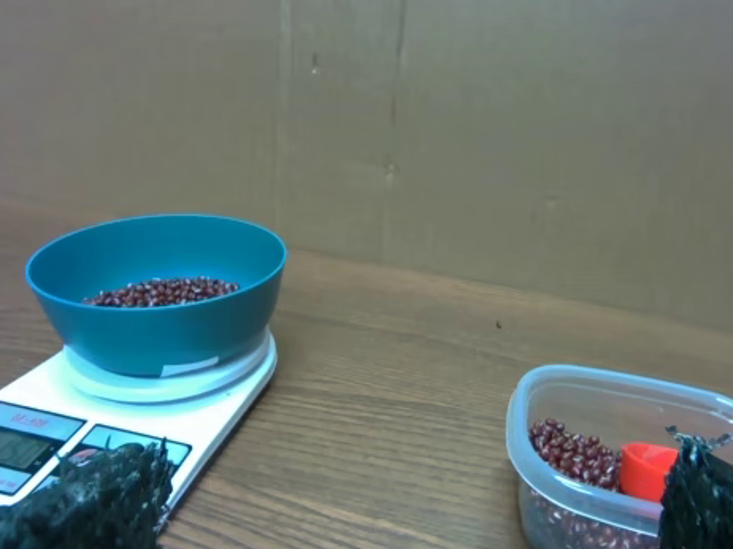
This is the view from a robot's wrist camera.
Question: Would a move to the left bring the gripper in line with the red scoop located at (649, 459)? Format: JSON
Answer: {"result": false}

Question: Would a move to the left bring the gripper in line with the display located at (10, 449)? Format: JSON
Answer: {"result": true}

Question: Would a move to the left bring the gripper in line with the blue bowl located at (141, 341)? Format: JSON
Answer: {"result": true}

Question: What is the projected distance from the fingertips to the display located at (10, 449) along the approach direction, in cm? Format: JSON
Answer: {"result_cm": 15.8}

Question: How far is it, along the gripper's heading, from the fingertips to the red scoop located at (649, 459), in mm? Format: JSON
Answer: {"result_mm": 156}

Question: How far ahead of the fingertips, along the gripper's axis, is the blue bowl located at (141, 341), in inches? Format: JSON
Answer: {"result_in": 7.5}

